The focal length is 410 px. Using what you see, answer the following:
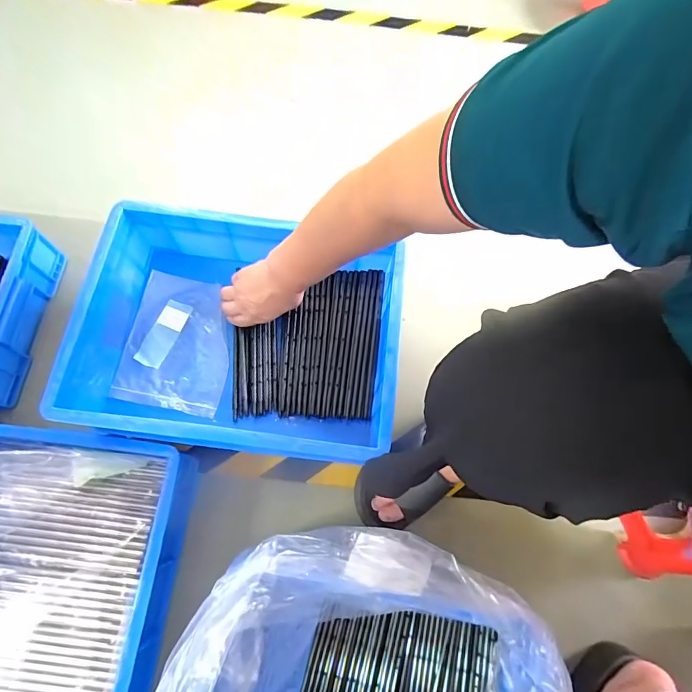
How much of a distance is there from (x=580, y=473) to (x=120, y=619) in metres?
0.564

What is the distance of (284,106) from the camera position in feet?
3.371

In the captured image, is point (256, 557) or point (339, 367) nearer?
point (256, 557)

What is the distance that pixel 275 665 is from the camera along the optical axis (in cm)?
56.7

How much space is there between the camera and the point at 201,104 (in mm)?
1076

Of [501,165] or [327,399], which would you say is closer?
[501,165]

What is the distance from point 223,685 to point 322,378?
379 mm

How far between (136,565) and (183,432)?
0.696 ft

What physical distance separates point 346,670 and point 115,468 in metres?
0.430

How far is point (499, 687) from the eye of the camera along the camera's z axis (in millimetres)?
538

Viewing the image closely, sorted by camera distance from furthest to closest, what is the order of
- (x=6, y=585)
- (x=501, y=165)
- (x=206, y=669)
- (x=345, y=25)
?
(x=345, y=25), (x=6, y=585), (x=206, y=669), (x=501, y=165)

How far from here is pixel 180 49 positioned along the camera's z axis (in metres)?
1.053

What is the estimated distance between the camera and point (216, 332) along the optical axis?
2.029 ft

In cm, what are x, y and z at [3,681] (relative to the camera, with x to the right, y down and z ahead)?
(-40.9, 40.1, 48.8)

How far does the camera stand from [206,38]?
1008 mm

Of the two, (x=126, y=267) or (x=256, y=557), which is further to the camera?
(x=126, y=267)

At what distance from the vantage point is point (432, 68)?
1037 mm

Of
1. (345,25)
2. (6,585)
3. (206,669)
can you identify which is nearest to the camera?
(206,669)

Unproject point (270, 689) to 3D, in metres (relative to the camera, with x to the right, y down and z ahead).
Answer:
(-0.103, 0.472, 0.560)

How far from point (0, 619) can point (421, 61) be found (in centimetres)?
133.3

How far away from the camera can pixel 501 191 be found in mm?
239

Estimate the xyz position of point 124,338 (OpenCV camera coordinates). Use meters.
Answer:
(-0.320, -0.011, 0.589)

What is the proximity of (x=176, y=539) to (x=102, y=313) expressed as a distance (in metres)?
0.356
